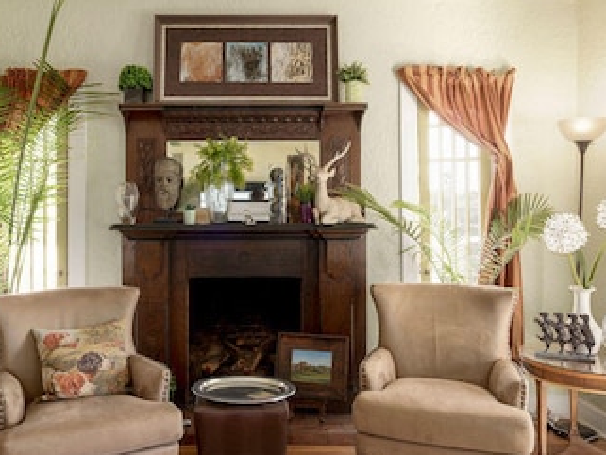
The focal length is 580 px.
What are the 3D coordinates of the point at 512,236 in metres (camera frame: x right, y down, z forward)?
(1.40, 0.06, 4.04)

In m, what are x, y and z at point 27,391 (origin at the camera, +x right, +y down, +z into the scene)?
(-1.47, 0.87, 2.99)

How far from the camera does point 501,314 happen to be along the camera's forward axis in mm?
3419

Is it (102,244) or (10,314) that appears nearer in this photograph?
(10,314)

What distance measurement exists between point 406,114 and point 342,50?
0.69 meters

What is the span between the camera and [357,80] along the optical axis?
4.20m

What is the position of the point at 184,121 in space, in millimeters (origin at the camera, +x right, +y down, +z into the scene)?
(-891, -789, 4190)

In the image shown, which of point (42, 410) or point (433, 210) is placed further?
point (433, 210)

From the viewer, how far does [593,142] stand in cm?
433

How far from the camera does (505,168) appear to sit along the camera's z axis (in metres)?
4.36

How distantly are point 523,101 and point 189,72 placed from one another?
2.53 m

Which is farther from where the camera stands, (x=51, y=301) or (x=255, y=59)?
(x=255, y=59)

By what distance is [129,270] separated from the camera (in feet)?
13.4

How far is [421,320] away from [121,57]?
285 cm

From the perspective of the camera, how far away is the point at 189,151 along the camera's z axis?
424 centimetres

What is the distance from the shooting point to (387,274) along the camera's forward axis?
4448 mm

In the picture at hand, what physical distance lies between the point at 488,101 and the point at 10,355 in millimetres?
3608

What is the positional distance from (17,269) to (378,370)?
228 cm

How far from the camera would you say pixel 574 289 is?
3.68m

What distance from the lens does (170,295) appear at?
4141 mm

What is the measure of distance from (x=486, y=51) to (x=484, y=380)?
2.46 meters
